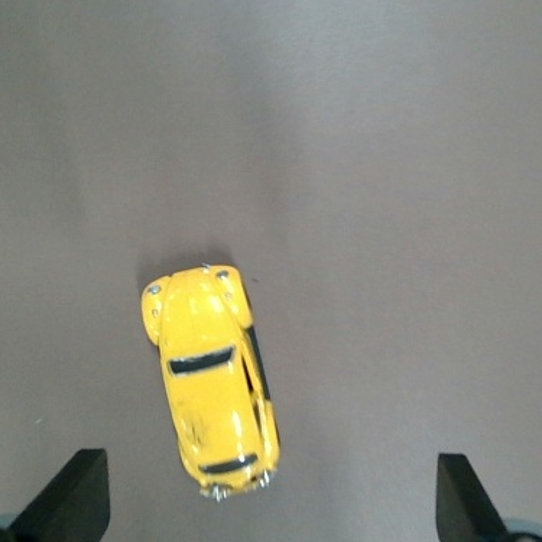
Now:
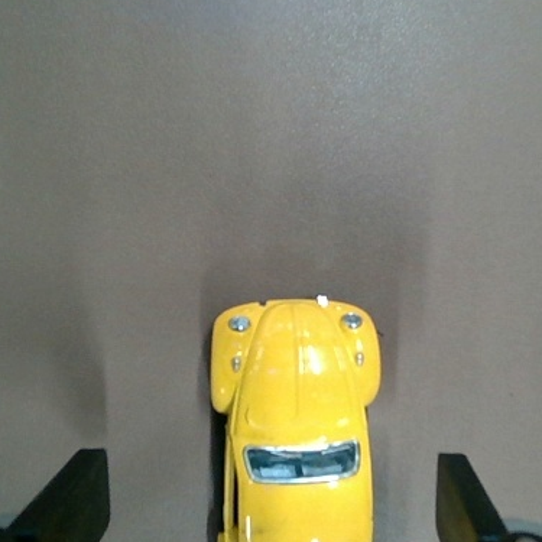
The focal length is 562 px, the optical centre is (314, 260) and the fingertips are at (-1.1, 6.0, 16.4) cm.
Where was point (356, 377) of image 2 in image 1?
[228, 309]
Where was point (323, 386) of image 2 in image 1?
[207, 317]
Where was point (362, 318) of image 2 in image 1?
[229, 272]
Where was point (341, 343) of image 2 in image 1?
[217, 289]
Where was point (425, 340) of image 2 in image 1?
[289, 281]
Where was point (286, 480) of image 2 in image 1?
[192, 373]
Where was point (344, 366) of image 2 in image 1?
[219, 303]
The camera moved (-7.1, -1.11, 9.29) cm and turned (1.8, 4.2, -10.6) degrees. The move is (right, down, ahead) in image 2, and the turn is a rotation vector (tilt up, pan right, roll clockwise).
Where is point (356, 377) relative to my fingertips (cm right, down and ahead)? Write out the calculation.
In image 1: (228, 309)
Lens distortion: small
Corrected for the turn = (228, 309) rotated by (-1.8, -4.2, 10.6) degrees = (176, 307)
Shift in x = 176 - 356 = -180 px
Pixels from centre = 176 - 314 = -138 px
Depth = (focal length × move right - pixels from centre × move ahead) / shift = (562 × (-7.1) - (-138) × 9.29) / (-180) = (-3990.2 - (-1282.02)) / (-180) = -2708.18 / (-180) = 15.0 cm
Right of the camera = (x - centre x) × depth / focal length = (356 - 314) × 15.0 / 562 = 1.1 cm
Down from the camera = (y - centre y) × depth / focal length = (377 - 260) × 15.0 / 562 = 3.1 cm
Offset = (right, down, depth) - fingertips = (1.1, 3.1, 15.0) - (-1.1, 6.0, 16.4) = (2.2, -2.9, -1.4) cm
Is that point where the fingertips would close? no
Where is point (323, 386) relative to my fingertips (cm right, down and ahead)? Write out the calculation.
In image 1: (207, 317)
Lens distortion: small
Corrected for the turn = (207, 317) rotated by (-1.8, -4.2, 10.6) degrees = (153, 311)
Shift in x = 153 - 323 = -170 px
Pixels from centre = 153 - 314 = -161 px
Depth = (focal length × move right - pixels from centre × move ahead) / shift = (562 × (-7.1) - (-161) × 9.29) / (-170) = (-3990.2 - (-1495.69)) / (-170) = -2494.51 / (-170) = 14.7 cm
Right of the camera = (x - centre x) × depth / focal length = (323 - 314) × 14.7 / 562 = 0.2 cm
Down from the camera = (y - centre y) × depth / focal length = (386 - 260) × 14.7 / 562 = 3.3 cm
Offset = (right, down, depth) - fingertips = (0.2, 3.3, 14.7) - (-1.1, 6.0, 16.4) = (1.3, -2.7, -1.7) cm
Is that point where the fingertips would close? no
